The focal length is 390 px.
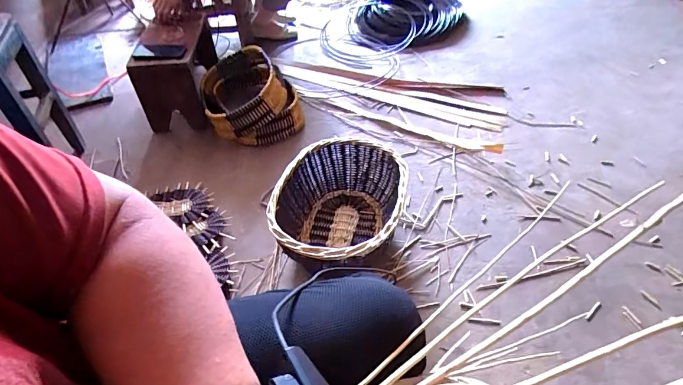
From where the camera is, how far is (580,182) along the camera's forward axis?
1236mm

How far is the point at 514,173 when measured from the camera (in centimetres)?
125.7

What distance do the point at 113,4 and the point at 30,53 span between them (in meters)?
1.224

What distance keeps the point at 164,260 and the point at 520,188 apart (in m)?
1.167

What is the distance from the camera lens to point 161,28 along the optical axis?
147.3cm

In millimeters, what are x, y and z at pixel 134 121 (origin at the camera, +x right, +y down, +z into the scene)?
(-906, -311, 1704)

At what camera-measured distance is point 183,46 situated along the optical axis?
4.653 feet

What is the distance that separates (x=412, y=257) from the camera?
1.021 metres

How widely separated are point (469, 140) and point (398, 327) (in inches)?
42.95

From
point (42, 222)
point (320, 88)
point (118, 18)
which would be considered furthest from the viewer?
point (118, 18)

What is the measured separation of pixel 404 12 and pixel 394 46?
28.9cm

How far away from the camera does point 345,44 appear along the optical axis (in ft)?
6.395

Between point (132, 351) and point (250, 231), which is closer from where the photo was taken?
point (132, 351)

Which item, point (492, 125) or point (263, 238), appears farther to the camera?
point (492, 125)

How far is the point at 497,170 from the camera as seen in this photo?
126.7 centimetres

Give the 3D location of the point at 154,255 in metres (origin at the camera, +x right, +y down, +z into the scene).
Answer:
(-0.126, 0.043, 0.260)

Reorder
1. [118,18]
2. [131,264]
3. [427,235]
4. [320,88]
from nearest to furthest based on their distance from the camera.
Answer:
[131,264] → [427,235] → [320,88] → [118,18]

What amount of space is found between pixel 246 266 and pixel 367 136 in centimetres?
66.5

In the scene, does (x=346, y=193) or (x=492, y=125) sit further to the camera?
(x=492, y=125)

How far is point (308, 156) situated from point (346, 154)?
0.113 metres

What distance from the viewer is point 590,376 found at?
834mm

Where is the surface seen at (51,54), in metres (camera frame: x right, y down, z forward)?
(-1.451, -0.688, 1.944)

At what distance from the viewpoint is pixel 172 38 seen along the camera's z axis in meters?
1.435
